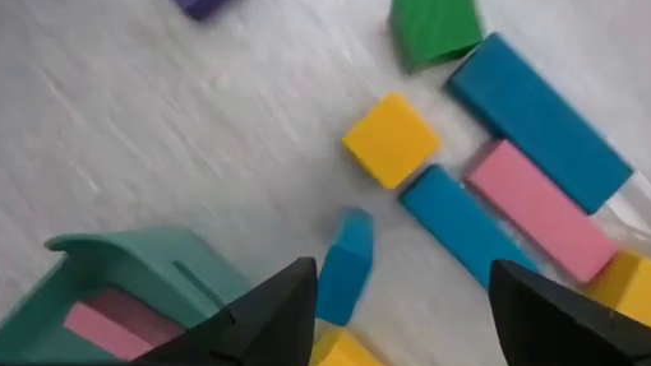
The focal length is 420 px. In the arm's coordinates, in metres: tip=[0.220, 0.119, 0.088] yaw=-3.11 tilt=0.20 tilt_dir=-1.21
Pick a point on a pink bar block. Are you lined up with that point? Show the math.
Pink bar block: at (541, 209)
Going straight down, the gripper lands at: (405, 213)
Gap right in the picture ≈ 0.061 m
Gap up in the picture ≈ 0.002 m
Picture right, in the arm's axes = (cos(yaw), sin(yaw)) = (cos(-3.11), sin(-3.11)) = (-1.000, -0.032)
Picture up, in the arm's axes = (-sin(yaw), cos(yaw)) = (0.032, -1.000)
Move = gap right * picture right + gap up * picture up = 0.061 * (-1.000, -0.032) + 0.002 * (0.032, -1.000) = (-0.061, -0.004) m
Goal = tip + move = (0.220, 0.119) + (-0.061, -0.004) = (0.159, 0.115) m
Length of the move = sqrt((-0.061)^2 + (-0.004)^2) = 0.061 m
Lined up (within 0.02 m)? 0.061 >= 0.02, so no
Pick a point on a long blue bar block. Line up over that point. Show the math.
Long blue bar block: at (538, 120)
Going straight down, the gripper lands at: (405, 213)
Gap right in the picture ≈ 0.057 m
Gap up in the picture ≈ 0.042 m
Picture right, in the arm's axes = (cos(yaw), sin(yaw)) = (cos(-3.11), sin(-3.11)) = (-1.000, -0.032)
Picture up, in the arm's axes = (-sin(yaw), cos(yaw)) = (0.032, -1.000)
Move = gap right * picture right + gap up * picture up = 0.057 * (-1.000, -0.032) + 0.042 * (0.032, -1.000) = (-0.056, -0.044) m
Goal = tip + move = (0.220, 0.119) + (-0.056, -0.044) = (0.164, 0.075) m
Length of the move = sqrt((-0.056)^2 + (-0.044)^2) = 0.071 m
Lined up before the move (within 0.02 m)? 0.071 >= 0.02, so no
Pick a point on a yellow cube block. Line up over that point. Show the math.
Yellow cube block: at (392, 140)
Going straight down, the gripper lands at: (405, 213)
Gap right in the picture ≈ -0.006 m
Gap up in the picture ≈ 0.033 m
Picture right, in the arm's axes = (cos(yaw), sin(yaw)) = (cos(-3.11), sin(-3.11)) = (-1.000, -0.032)
Picture up, in the arm's axes = (-sin(yaw), cos(yaw)) = (0.032, -1.000)
Move = gap right * picture right + gap up * picture up = -0.006 * (-1.000, -0.032) + 0.033 * (0.032, -1.000) = (0.007, -0.033) m
Goal = tip + move = (0.220, 0.119) + (0.007, -0.033) = (0.227, 0.086) m
Length of the move = sqrt(0.007^2 + (-0.033)^2) = 0.034 m
Lined up before the move (within 0.02 m)? 0.034 >= 0.02, so no
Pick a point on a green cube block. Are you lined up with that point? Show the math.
Green cube block: at (435, 21)
Going straight down, the gripper lands at: (405, 213)
Gap right in the picture ≈ 0.011 m
Gap up in the picture ≈ 0.080 m
Picture right, in the arm's axes = (cos(yaw), sin(yaw)) = (cos(-3.11), sin(-3.11)) = (-1.000, -0.032)
Picture up, in the arm's axes = (-sin(yaw), cos(yaw)) = (0.032, -1.000)
Move = gap right * picture right + gap up * picture up = 0.011 * (-1.000, -0.032) + 0.080 * (0.032, -1.000) = (-0.008, -0.080) m
Goal = tip + move = (0.220, 0.119) + (-0.008, -0.080) = (0.212, 0.039) m
Length of the move = sqrt((-0.008)^2 + (-0.080)^2) = 0.080 m
Lined up (within 0.02 m)? 0.080 >= 0.02, so no
